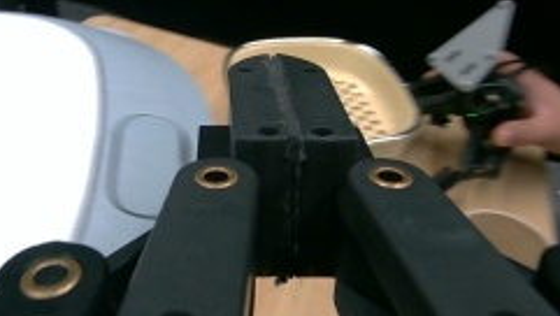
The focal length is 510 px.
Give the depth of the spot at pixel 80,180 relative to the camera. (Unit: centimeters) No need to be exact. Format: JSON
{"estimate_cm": 13}
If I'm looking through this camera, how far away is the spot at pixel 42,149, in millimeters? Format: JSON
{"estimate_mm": 140}
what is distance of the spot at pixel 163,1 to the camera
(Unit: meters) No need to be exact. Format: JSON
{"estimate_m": 0.99}
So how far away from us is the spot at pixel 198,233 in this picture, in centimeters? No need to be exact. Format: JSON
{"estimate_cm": 6}
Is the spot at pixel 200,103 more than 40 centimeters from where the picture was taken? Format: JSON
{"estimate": false}
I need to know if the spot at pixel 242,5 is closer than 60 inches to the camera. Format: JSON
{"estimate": true}
